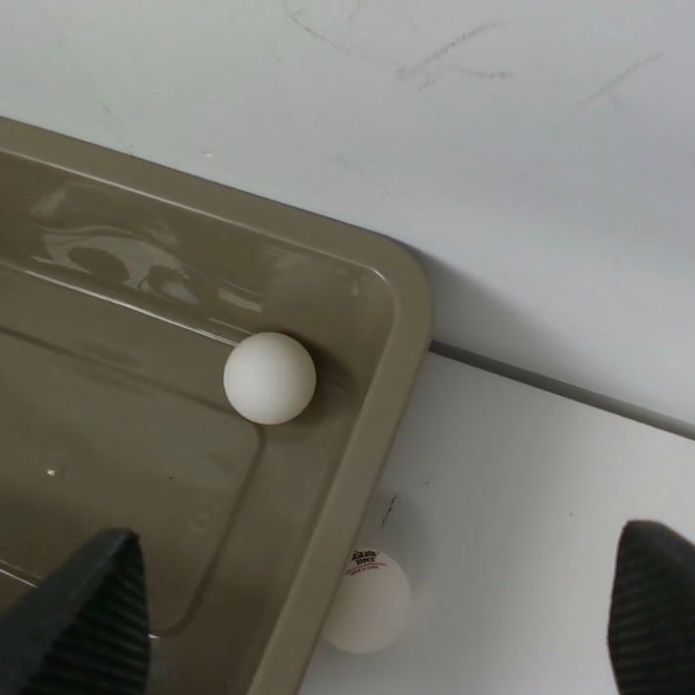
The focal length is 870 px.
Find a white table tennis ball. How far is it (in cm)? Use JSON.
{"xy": [270, 368], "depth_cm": 37.2}
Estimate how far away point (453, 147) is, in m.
0.254
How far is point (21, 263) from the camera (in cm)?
43.4
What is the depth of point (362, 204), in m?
0.307
